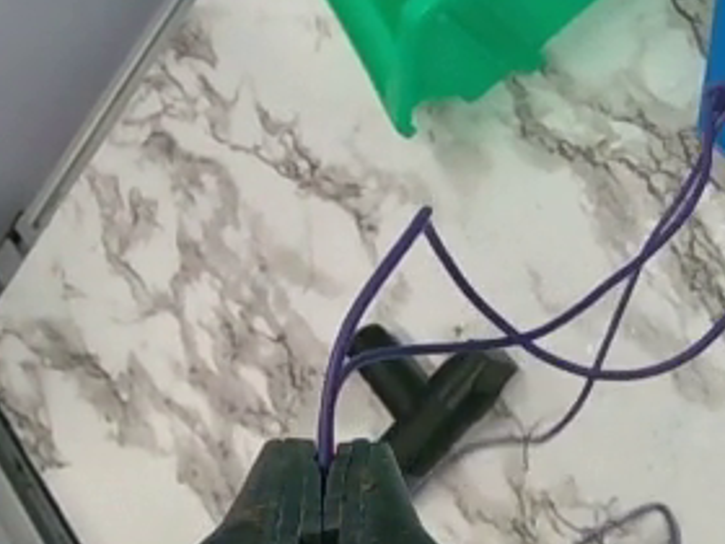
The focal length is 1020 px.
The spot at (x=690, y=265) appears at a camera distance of 36.6 centimetres.
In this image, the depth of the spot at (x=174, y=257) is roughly 51.6 centimetres.
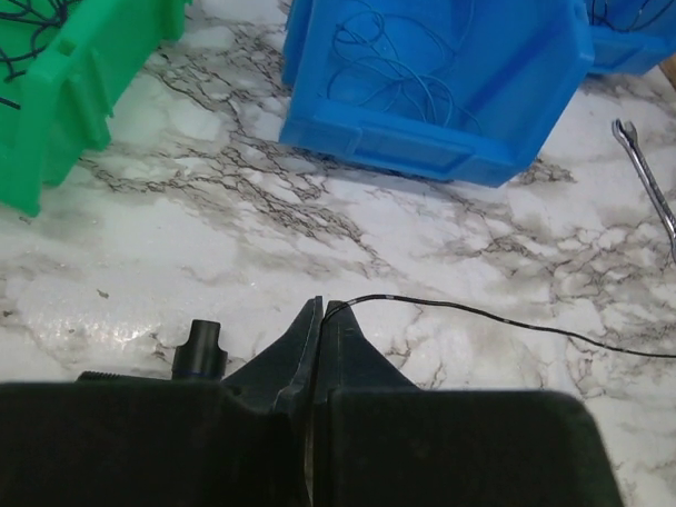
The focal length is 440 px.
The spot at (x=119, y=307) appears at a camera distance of 22.5 centimetres.
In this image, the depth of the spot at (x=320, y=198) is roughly 27.9 centimetres.
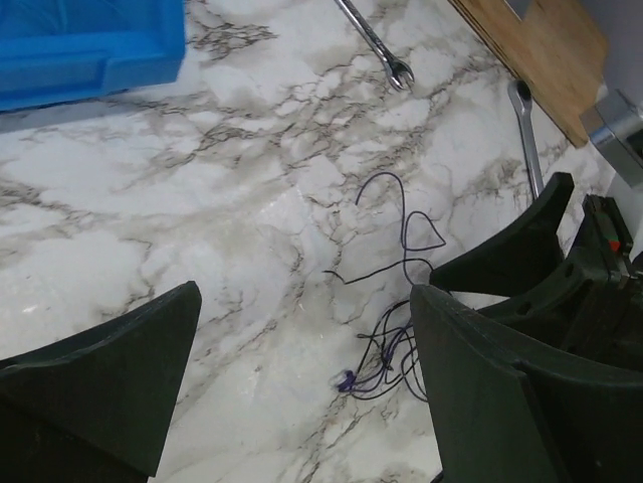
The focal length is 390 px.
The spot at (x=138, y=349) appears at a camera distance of 9.8 centimetres.
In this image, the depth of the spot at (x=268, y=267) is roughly 27.4 centimetres.
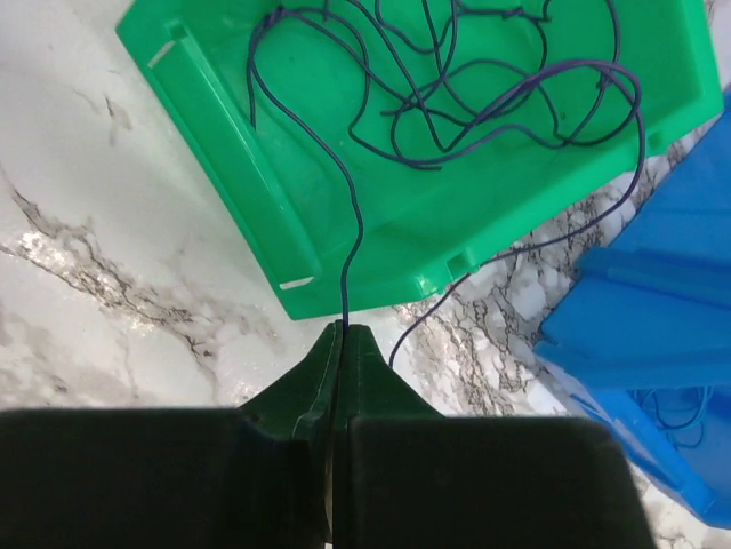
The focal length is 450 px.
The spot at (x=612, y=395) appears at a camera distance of 21.0 centimetres.
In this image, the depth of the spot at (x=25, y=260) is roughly 17.7 centimetres.
